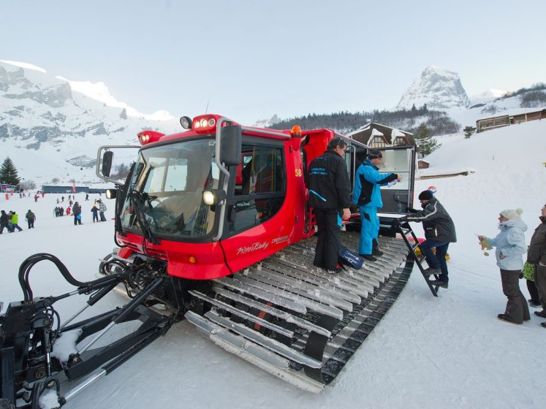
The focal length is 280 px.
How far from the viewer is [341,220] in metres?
4.19

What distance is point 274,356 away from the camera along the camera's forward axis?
258 centimetres

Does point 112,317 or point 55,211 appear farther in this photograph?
point 55,211

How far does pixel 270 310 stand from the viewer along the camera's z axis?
112 inches

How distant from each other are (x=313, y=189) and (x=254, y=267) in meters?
1.29

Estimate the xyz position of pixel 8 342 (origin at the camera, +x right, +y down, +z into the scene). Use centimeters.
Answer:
(-191, 100, 205)

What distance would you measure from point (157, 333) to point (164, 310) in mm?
586

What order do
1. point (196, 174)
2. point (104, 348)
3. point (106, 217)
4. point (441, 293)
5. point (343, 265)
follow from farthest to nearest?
point (106, 217) > point (441, 293) > point (343, 265) > point (196, 174) > point (104, 348)

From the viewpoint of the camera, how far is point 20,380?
2086mm

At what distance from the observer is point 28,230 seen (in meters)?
14.5

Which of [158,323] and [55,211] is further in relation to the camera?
[55,211]

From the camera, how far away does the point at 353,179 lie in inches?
254

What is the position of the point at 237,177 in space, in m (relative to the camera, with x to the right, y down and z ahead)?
(-0.42, -0.33, 3.33)

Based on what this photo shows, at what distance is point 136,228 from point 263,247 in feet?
5.32

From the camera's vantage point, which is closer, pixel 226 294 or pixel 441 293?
pixel 226 294

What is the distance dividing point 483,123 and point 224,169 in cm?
8815

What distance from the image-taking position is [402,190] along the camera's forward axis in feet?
23.0

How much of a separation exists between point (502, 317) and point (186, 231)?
177 inches

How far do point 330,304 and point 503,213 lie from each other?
10.3 feet

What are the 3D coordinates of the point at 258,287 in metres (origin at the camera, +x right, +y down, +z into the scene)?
(-0.16, 0.94, 3.17)

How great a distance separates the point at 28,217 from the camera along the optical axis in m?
15.9

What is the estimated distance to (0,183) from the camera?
5933 cm

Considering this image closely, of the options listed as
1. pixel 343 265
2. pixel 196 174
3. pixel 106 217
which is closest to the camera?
pixel 196 174
